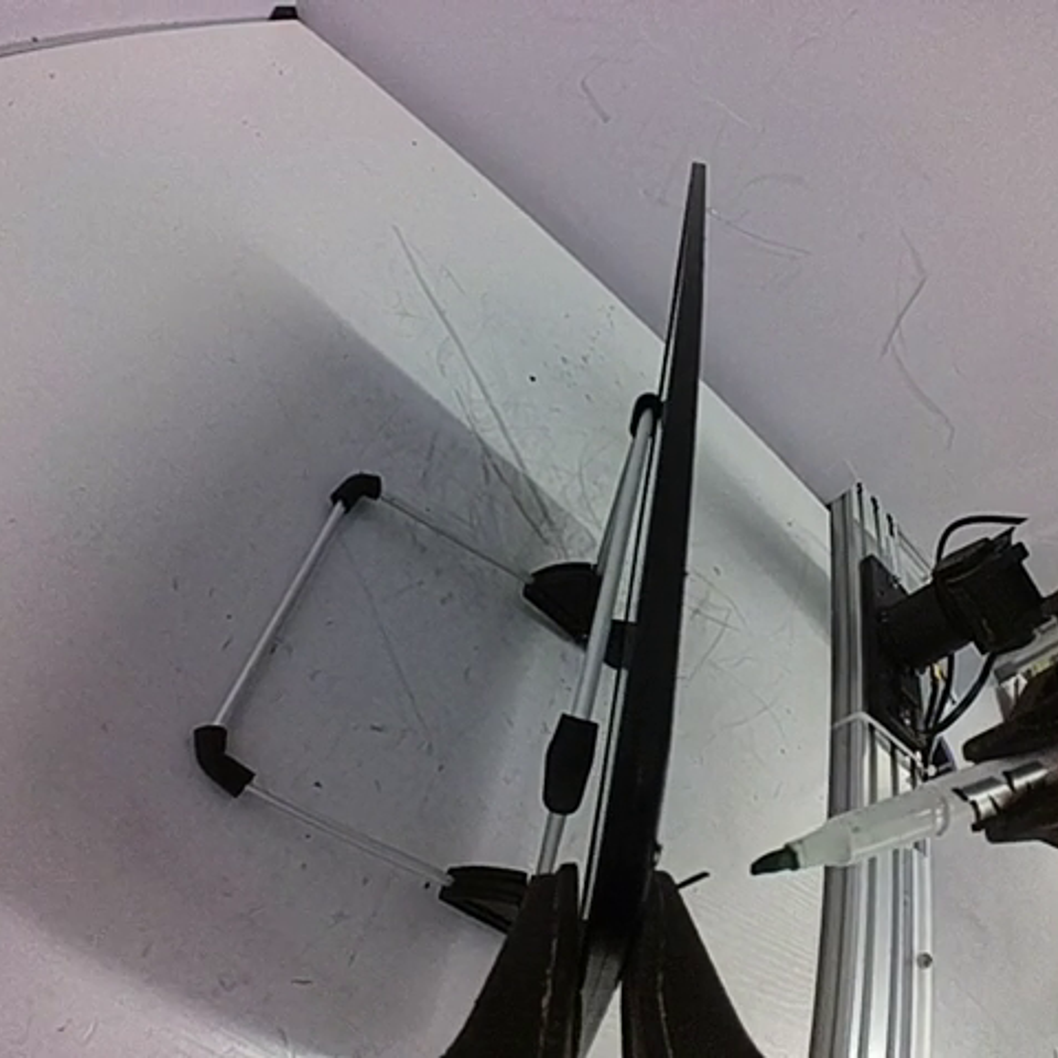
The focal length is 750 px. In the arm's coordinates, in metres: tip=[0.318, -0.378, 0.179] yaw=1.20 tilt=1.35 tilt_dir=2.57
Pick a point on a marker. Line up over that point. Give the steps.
Marker: pixel (977, 792)
Where the gripper would land: (253, 995)
Gap right in the picture ≈ 0.055 m
Gap up in the picture ≈ 0.017 m
Picture right, in the arm's axes = (cos(yaw), sin(yaw)) = (cos(1.20), sin(1.20)) = (0.362, 0.932)
Picture up, in the arm's axes = (-sin(yaw), cos(yaw)) = (-0.932, 0.362)
Move = gap right · picture right + gap up · picture up = 0.055 · (0.362, 0.932) + 0.017 · (-0.932, 0.362) = (0.004, 0.057) m
Target = tip + move = (0.318, -0.378) + (0.004, 0.057) = (0.322, -0.321) m
Distance to move = √(0.004² + 0.057²) = 0.057 m
Lined up before moving (within 0.02 m)? 0.057 ≥ 0.02, so no
